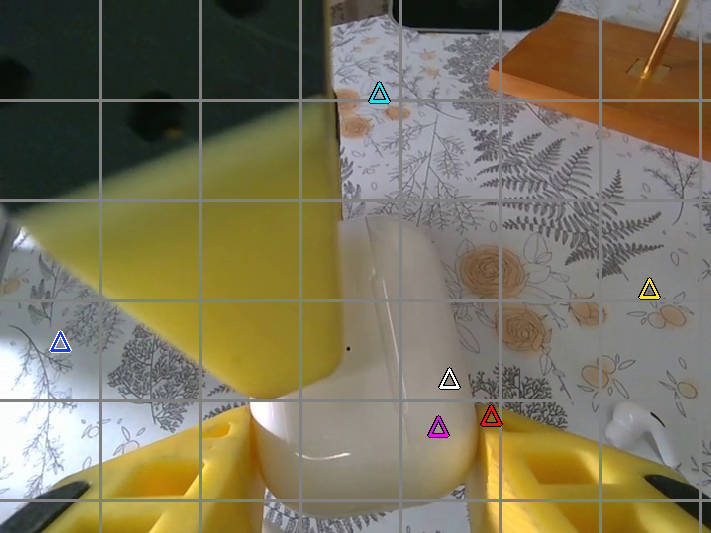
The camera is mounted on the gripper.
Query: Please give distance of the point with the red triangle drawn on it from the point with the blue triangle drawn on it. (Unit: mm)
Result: approximately 281 millimeters
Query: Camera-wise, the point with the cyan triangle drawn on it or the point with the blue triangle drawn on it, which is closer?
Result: the point with the blue triangle drawn on it
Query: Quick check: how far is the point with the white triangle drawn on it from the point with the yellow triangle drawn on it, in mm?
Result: approximately 223 millimeters
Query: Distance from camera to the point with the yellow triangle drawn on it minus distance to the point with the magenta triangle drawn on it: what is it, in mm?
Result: approximately 169 millimeters
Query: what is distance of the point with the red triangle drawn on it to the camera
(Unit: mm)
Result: approximately 85 millimeters
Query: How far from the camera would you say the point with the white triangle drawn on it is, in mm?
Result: approximately 83 millimeters
